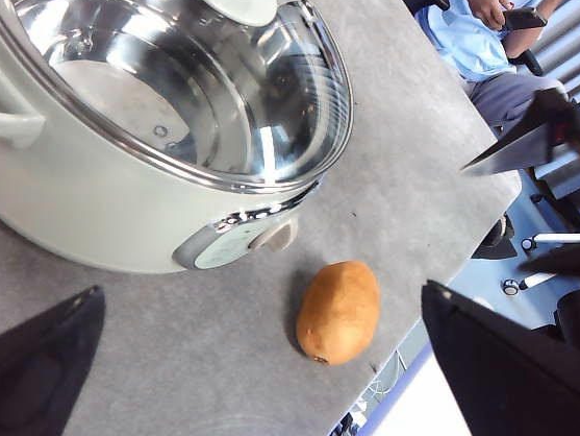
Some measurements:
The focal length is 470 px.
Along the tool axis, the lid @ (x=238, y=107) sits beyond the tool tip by 11 in.
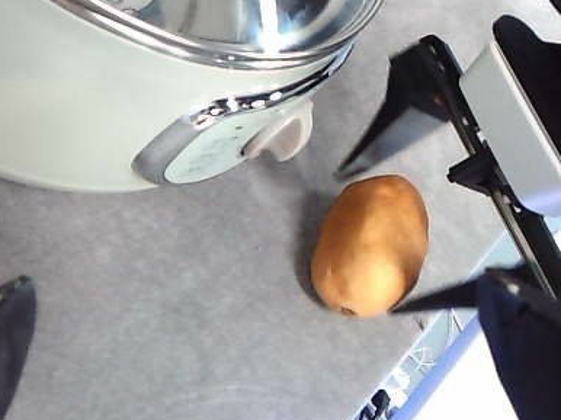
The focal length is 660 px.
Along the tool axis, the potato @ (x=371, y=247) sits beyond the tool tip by 8 in.
